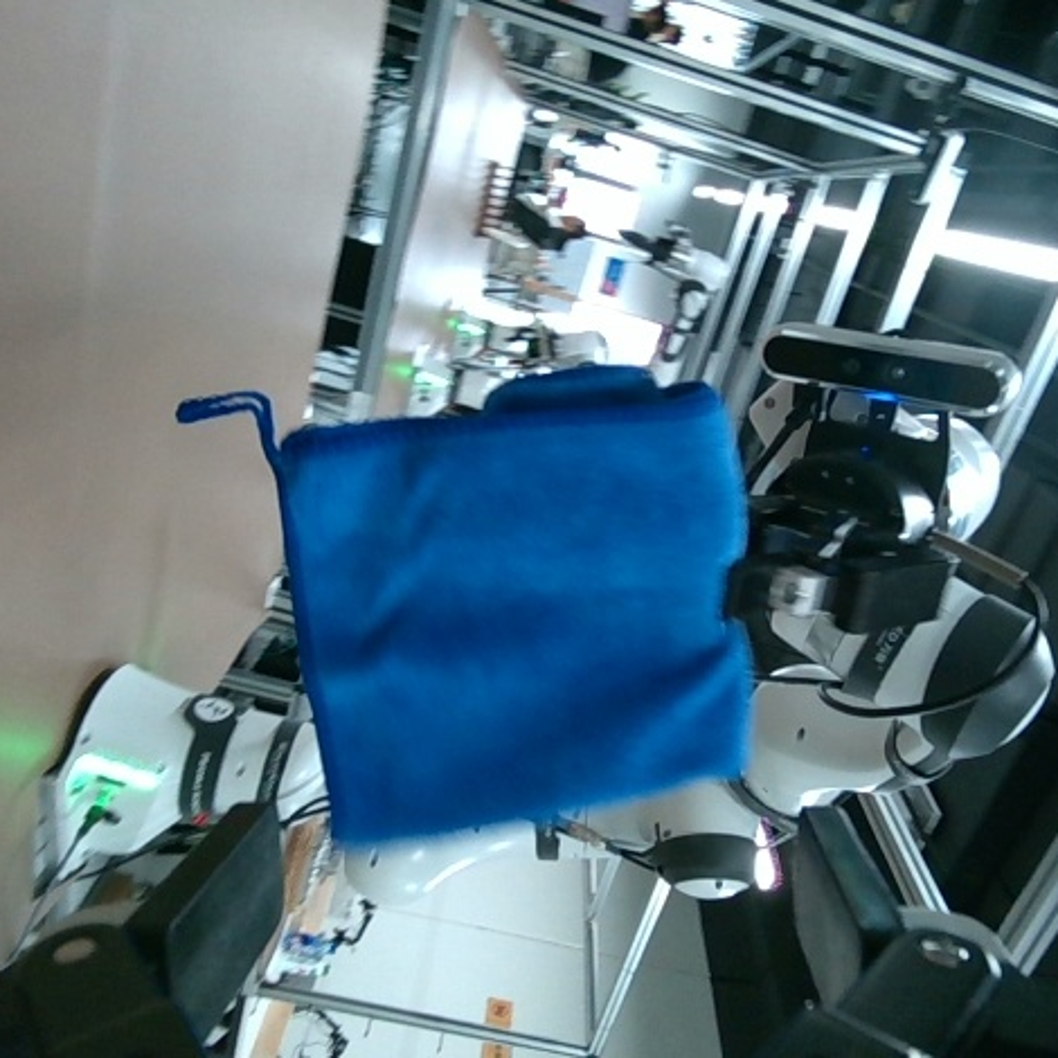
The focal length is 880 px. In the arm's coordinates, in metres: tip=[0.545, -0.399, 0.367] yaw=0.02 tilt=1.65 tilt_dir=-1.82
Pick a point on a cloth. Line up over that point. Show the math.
Cloth: pixel (521, 651)
Spot straight below the gripper: left of the picture
Gap right in the picture ~ -0.002 m
Gap up in the picture ~ -0.077 m
Picture right, in the arm's axes = (cos(yaw), sin(yaw)) = (cos(0.02), sin(0.02)) = (1.000, 0.020)
Picture up, in the arm's axes = (-sin(yaw), cos(yaw)) = (-0.020, 1.000)
Move = gap right * picture right + gap up * picture up = -0.002 * (1.000, 0.020) + (-0.077) * (-0.020, 1.000) = (0.000, -0.077) m
Target = tip + move = (0.545, -0.399) + (0.000, -0.077) = (0.545, -0.476) m
Distance to move = sqrt(0.000**2 + (-0.077)**2) = 0.077 m
Lined up to begin with (within 0.02 m)? 0.077 >= 0.02, so no
